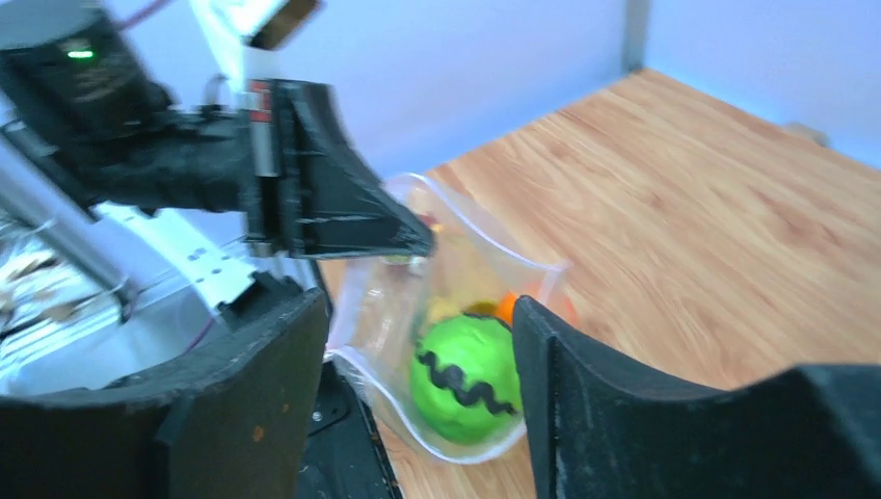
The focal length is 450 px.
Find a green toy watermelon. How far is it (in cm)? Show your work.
Position in the image: (463, 369)
Opposite edges: (453, 317), (475, 443)
Size in the image = √((475 - 453)² + (443 - 317)²) = 128 px
Real size ≈ 7.3 cm
Distance = focal length · real size / size in the image = 450 · 7.3 / 128 = 25.7 cm
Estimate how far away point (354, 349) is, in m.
0.284
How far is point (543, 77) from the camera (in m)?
0.822
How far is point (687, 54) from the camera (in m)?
0.768
